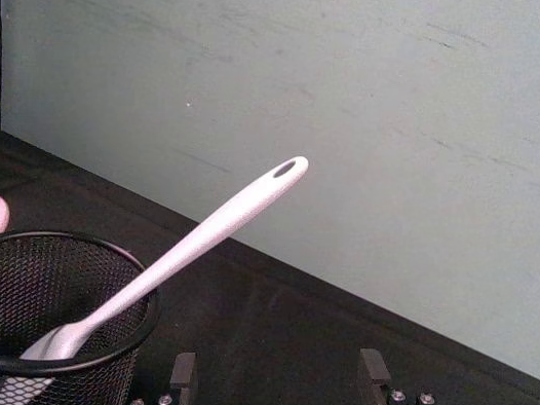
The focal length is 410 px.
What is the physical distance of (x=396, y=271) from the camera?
2.438ft

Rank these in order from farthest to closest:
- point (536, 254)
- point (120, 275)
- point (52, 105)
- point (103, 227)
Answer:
1. point (52, 105)
2. point (536, 254)
3. point (103, 227)
4. point (120, 275)

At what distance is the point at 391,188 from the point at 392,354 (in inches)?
14.75

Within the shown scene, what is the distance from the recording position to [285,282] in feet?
1.326

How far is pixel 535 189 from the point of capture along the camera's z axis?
0.644 meters

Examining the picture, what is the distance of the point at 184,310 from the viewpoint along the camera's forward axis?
331mm

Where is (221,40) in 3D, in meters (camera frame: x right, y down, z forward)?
(-0.082, -0.271, 0.682)

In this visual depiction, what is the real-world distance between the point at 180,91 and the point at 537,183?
0.606 metres

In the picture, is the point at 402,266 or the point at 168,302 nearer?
the point at 168,302

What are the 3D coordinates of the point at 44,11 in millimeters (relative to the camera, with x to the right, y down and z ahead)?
(-425, -360, 747)

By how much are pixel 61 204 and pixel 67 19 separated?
0.520m

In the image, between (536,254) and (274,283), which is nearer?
(274,283)

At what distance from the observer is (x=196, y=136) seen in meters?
0.751

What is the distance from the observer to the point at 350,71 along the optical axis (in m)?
0.649

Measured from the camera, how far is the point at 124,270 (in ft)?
0.744

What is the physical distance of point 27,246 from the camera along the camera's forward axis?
213 mm

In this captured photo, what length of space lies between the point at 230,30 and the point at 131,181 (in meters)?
0.358
